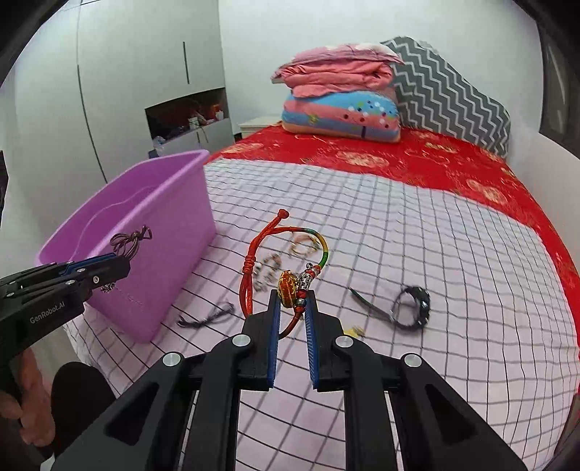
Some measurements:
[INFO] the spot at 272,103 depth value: 1884 millimeters
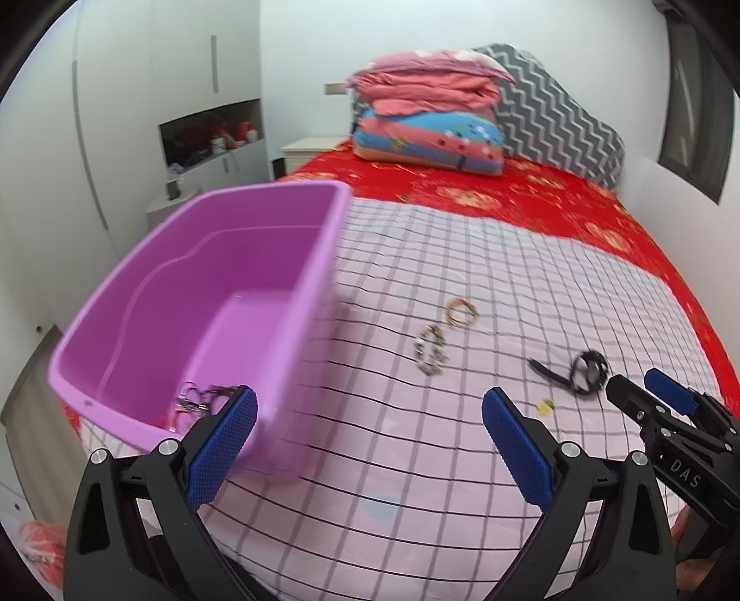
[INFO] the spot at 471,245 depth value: 610 millimeters
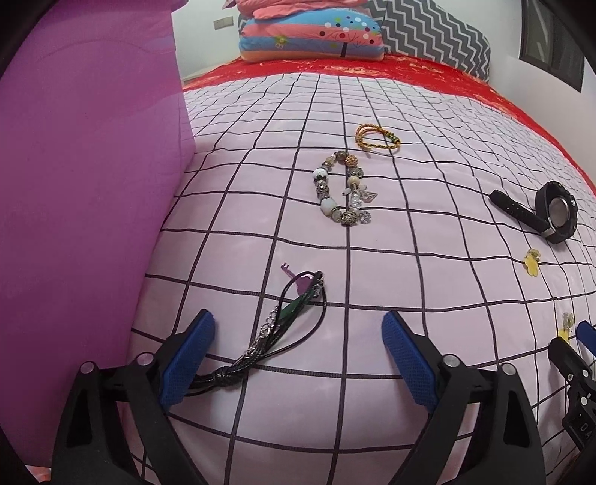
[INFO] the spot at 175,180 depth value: 178 millimeters
